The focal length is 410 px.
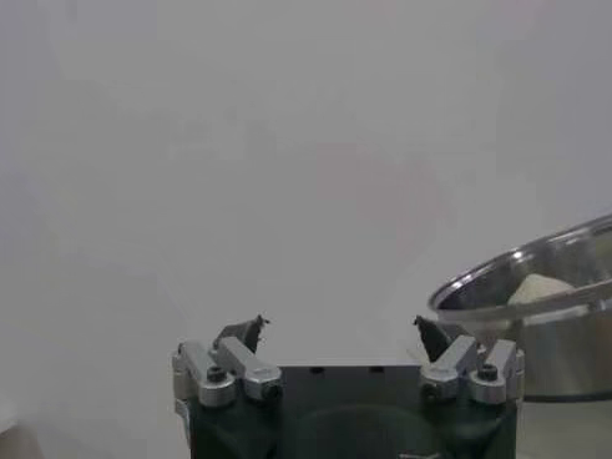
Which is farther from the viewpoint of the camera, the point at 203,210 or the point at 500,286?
the point at 203,210

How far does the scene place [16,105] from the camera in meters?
0.650

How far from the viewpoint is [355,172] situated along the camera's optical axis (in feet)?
2.313

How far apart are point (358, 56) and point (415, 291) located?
419mm

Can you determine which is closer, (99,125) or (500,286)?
(500,286)

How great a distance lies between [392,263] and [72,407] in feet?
1.812

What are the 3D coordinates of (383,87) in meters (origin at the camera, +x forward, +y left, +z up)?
(0.717, -0.137, 0.248)

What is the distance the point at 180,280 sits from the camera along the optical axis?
26.00 inches

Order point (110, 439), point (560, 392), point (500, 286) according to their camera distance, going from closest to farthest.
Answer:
point (560, 392)
point (500, 286)
point (110, 439)

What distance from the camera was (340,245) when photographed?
27.29 inches

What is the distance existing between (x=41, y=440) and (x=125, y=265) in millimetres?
291

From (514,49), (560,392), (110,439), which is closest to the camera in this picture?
(560,392)

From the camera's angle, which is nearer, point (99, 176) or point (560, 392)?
point (560, 392)

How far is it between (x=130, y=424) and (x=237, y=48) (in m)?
0.629

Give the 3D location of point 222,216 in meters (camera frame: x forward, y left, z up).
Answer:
(0.673, 0.135, 0.021)

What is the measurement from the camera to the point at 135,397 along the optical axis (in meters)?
0.642

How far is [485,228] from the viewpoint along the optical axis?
0.716 meters

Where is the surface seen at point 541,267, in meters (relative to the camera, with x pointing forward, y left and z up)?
(0.464, -0.273, -0.044)

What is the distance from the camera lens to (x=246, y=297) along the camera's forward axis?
67.0 cm

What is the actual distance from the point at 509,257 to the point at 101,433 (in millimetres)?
644

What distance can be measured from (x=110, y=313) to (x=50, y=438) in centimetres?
20.5

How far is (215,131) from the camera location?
679 millimetres

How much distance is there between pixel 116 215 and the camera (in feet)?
2.151
